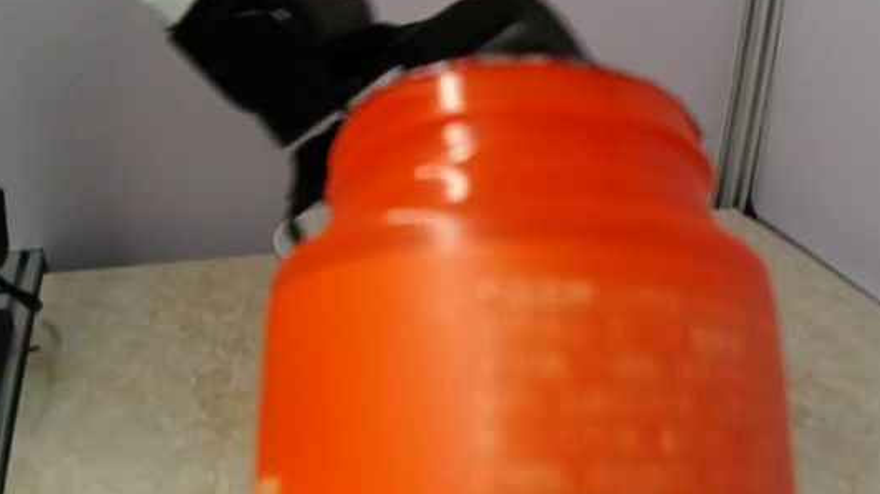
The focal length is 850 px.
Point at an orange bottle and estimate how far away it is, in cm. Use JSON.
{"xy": [526, 360], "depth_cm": 5.8}
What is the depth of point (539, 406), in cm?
5.6
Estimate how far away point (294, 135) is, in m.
0.341
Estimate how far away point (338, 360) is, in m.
0.063
